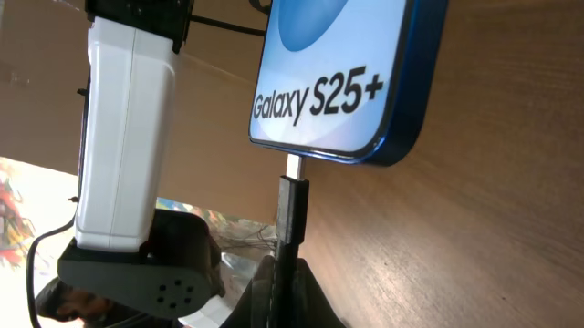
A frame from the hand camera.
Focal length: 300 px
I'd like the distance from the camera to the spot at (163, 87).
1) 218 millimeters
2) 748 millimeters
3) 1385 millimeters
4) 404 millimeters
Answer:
1)
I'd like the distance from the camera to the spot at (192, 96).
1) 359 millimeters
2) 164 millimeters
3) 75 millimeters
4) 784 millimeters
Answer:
4)
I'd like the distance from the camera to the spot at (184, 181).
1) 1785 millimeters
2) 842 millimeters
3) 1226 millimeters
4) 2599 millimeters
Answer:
2)
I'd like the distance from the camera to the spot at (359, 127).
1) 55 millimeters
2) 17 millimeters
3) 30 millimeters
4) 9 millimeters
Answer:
1)
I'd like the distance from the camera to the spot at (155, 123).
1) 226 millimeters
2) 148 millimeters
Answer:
1)
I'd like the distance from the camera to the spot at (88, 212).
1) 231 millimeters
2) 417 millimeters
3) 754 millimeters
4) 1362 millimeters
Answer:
1)
